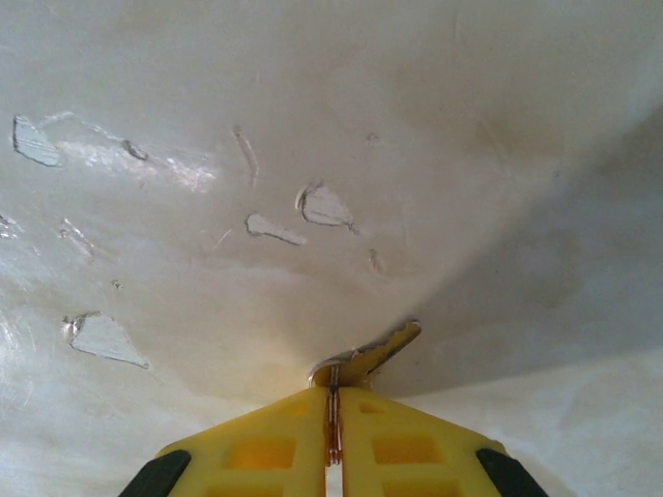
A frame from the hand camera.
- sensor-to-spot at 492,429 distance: 9.9cm
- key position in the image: 371,352
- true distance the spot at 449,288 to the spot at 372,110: 3.6cm
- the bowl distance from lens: Not in the image
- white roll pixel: Not visible
